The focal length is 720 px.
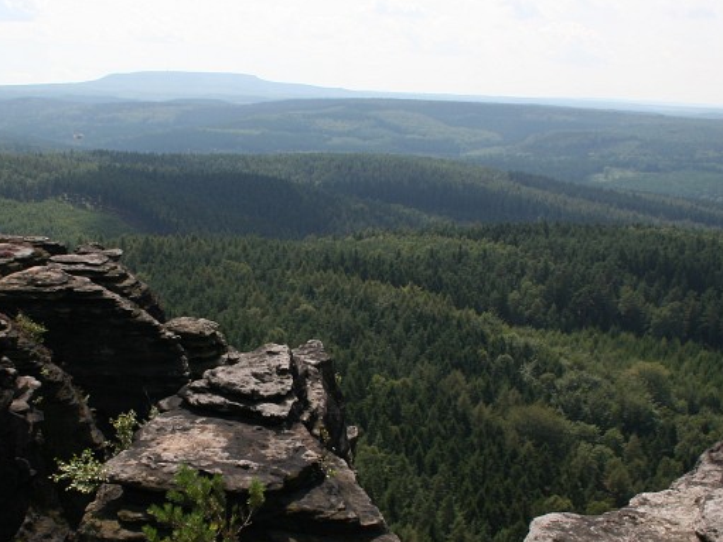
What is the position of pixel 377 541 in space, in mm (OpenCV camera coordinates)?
(586, 10950, 28566)

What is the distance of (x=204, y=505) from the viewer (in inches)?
775

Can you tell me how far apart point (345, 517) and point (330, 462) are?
13.9ft

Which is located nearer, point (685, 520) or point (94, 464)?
point (685, 520)

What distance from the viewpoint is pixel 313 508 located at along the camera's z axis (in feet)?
93.7

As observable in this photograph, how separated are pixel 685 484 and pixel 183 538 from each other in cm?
1351

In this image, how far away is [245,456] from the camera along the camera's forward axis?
98.6 feet

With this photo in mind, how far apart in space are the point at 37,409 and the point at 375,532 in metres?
18.3

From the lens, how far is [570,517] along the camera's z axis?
1777cm

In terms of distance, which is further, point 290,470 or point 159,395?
point 159,395

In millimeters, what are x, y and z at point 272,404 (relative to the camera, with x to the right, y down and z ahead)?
(-4396, 6508, 34364)

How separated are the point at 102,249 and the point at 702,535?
45.7 m

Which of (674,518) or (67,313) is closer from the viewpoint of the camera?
(674,518)

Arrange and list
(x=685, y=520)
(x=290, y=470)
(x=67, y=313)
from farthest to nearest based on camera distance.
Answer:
(x=67, y=313)
(x=290, y=470)
(x=685, y=520)

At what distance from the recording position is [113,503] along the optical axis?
91.9 feet

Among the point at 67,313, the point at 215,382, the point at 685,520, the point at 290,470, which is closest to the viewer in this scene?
the point at 685,520

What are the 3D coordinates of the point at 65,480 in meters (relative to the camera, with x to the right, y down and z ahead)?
(-16.14, 11.42, 36.92)

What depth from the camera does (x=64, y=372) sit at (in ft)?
136

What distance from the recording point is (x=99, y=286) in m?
44.2

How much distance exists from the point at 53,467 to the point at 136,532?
1356 centimetres

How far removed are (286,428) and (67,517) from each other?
510 inches

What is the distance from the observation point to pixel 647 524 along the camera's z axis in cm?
1747

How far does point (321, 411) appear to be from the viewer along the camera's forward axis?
43.4 m
